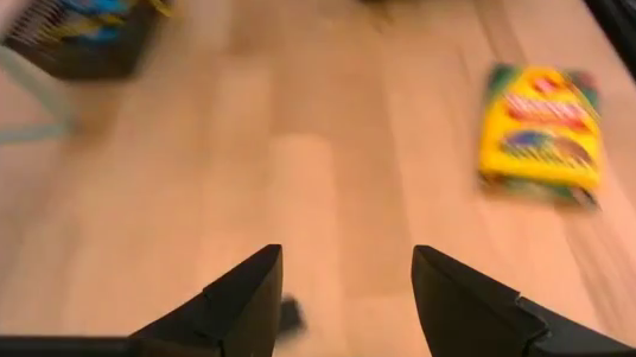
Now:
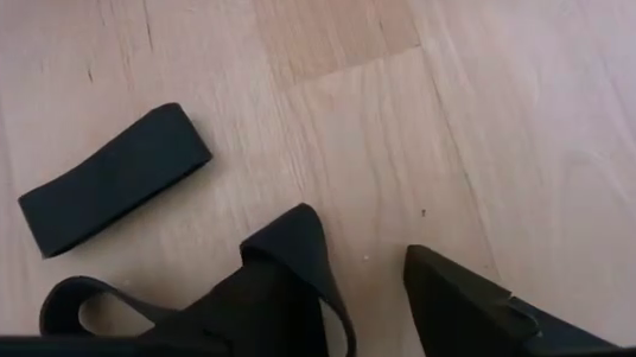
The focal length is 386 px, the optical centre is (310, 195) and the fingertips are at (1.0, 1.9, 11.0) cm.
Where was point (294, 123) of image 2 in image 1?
[349, 318]
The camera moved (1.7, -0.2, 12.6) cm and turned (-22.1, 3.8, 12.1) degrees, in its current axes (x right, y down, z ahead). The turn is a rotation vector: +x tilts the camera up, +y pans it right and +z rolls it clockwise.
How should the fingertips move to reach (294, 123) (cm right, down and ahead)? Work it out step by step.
Same point in image 1: (349, 318)
Lens distortion: small
Without the rotation = (349, 318) rotated by (22.1, -3.8, -12.1) degrees = (330, 158)
Parallax in x = 330 - 294 = 36 px
Pixels from centre = 330 - 310 = 20 px
Depth = (focal length * move right - pixels from centre * move ahead) / parallax = (386 * 1.7 - 20 * 12.6) / 36 = (656.2 - 252) / 36 = 404.2 / 36 = 11.2 cm
Right of the camera = (x - centre x) * depth / focal length = (294 - 310) * 11.2 / 386 = -0.5 cm
Down from the camera = (y - centre y) * depth / focal length = (123 - 195) * 11.2 / 386 = -2.1 cm
Offset = (right, down, depth) - fingertips = (-0.5, -2.1, 11.2) - (1.0, 1.9, 11.0) = (-1.5, -4.0, 0.2) cm
Between the fingers? no
